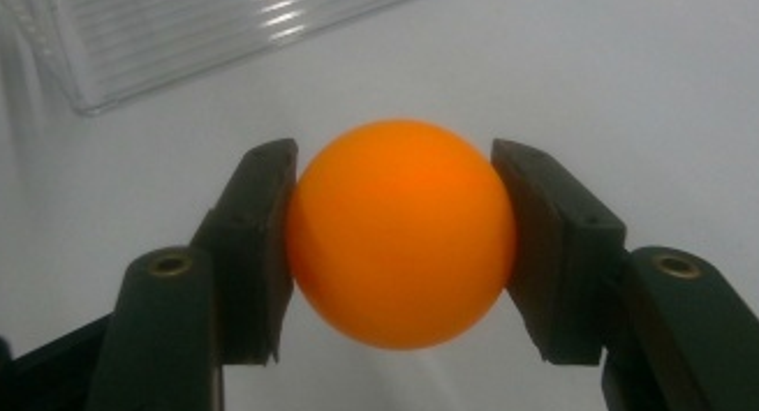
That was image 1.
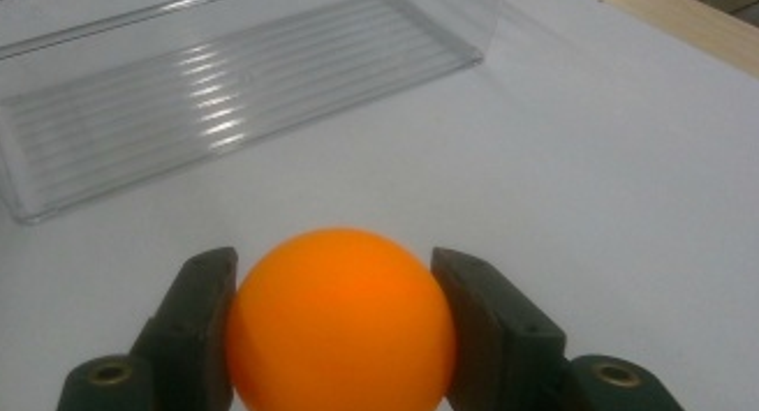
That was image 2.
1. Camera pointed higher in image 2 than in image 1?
yes
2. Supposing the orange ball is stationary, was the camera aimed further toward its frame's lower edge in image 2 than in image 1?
no
